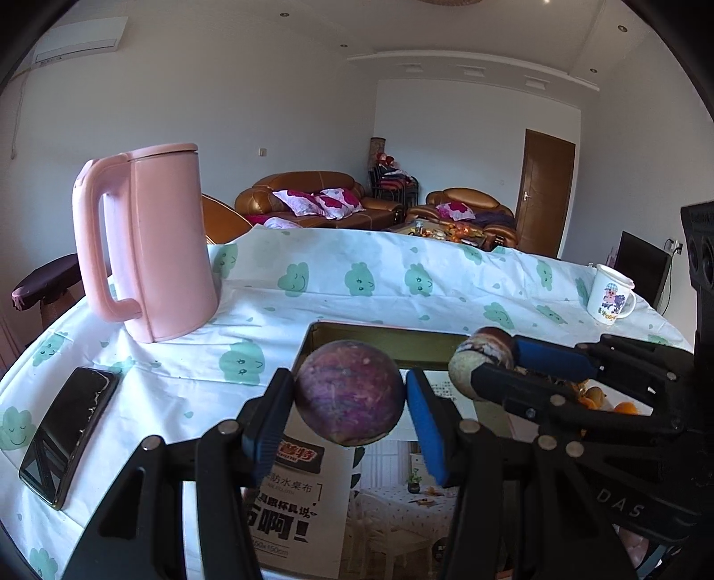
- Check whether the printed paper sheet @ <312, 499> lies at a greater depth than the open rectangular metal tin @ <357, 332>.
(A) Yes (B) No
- (B)
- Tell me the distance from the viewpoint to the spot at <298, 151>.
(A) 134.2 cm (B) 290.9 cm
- (B)
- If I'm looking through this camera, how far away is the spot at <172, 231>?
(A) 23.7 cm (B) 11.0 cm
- (A)
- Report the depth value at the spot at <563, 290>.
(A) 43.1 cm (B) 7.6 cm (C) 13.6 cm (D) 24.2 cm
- (A)
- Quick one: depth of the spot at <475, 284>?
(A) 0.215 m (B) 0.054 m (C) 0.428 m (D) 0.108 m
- (C)
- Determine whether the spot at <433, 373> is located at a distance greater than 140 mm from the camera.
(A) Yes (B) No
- (A)
